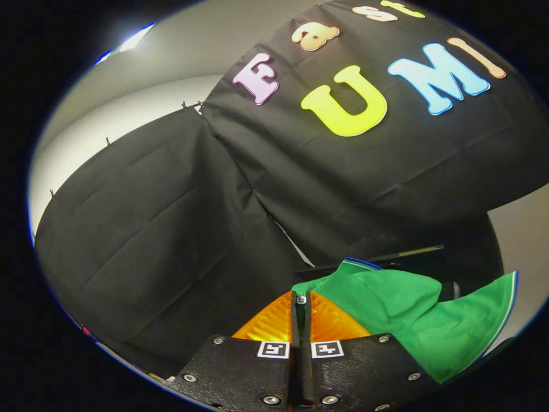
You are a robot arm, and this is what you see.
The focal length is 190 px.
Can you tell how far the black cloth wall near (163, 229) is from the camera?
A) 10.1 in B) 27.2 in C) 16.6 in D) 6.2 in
B
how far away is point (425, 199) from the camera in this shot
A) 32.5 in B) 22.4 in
B
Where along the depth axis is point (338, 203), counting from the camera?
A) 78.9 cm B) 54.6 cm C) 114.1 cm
A
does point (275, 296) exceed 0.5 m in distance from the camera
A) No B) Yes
B
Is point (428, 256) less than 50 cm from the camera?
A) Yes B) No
A
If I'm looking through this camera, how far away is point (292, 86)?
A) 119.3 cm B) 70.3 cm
B
